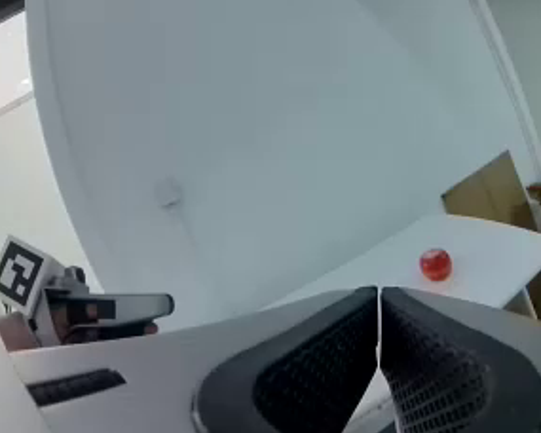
(1) how far between the point at (x=247, y=160) and the apple @ (x=435, y=263)
Options: 20 cm | 75 cm | 11 cm | 39 cm
Solution: 75 cm
(2) the depth at the apple @ (x=435, y=263)?
Options: 60 cm | 23 cm | 37 cm
Solution: 60 cm
(3) camera distance: the point at (x=519, y=19) less than the point at (x=126, y=257)?
Options: No | Yes
Solution: No
(4) Give me the depth of the point at (x=458, y=57).
Options: 116 cm | 169 cm
Solution: 116 cm
(5) what depth is the point at (x=133, y=162) at
Options: 71 cm | 160 cm | 240 cm | 107 cm
Solution: 107 cm
